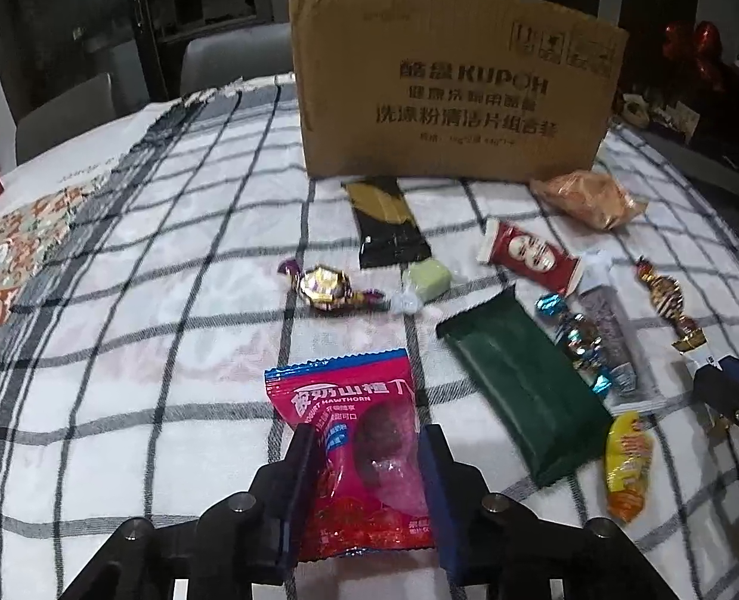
1. How much distance separates the camera from the dark green packet at 522,384? Use cm.
Seen from the camera, the dark green packet at 522,384 lies at a depth of 14.5cm.
2. If I'm looking through this camera, how far away is the pink hawthorn snack packet at 358,414? Use cm.
In this image, the depth of the pink hawthorn snack packet at 358,414 is roughly 11.9cm.
3. between the purple-gold candy at 325,288 and the brown cardboard box at 456,86 which is further from camera
Of the pair the purple-gold candy at 325,288 and the brown cardboard box at 456,86, the one farther out is the brown cardboard box.
4. The red packet at 531,253 — depth? Use cm.
From the lens, the red packet at 531,253 is about 19.0cm away.
5. What's the z-distance of the yellow candy at 627,461 from the camera? Use cm.
The yellow candy at 627,461 appears at a camera distance of 10.9cm.
